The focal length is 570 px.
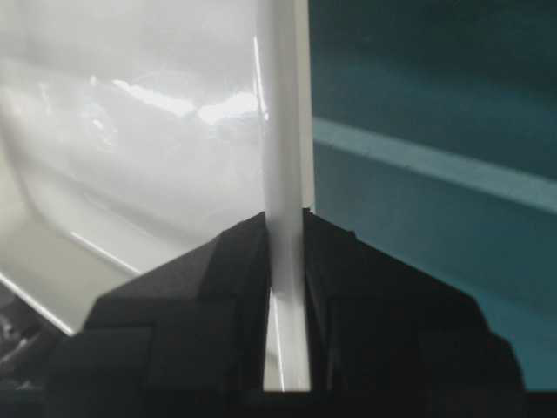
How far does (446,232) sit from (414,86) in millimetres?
63

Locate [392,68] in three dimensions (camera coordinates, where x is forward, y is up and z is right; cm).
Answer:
(21.3, 5.6, 4.4)

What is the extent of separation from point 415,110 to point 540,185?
52 mm

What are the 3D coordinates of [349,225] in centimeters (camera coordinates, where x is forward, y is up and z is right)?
(27.4, -0.4, 3.6)

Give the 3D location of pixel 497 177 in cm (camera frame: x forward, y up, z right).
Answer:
(20.5, 1.5, 8.1)

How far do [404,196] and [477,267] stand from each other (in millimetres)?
42

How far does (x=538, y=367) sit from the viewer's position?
237 millimetres

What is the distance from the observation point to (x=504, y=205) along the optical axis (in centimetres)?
20.9

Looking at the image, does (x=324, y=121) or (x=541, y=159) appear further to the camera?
(x=324, y=121)

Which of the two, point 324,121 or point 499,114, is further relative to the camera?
point 324,121

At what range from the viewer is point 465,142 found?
208 mm

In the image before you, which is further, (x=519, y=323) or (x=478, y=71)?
(x=519, y=323)

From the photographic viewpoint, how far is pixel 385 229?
25.8 centimetres

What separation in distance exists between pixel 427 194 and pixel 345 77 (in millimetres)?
58

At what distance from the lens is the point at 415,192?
0.772ft

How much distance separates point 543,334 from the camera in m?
0.23

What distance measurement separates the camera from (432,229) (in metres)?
0.24

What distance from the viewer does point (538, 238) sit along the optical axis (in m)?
0.21

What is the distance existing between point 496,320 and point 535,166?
78mm

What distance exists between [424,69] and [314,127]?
65 millimetres

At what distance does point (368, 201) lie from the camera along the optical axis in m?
0.26
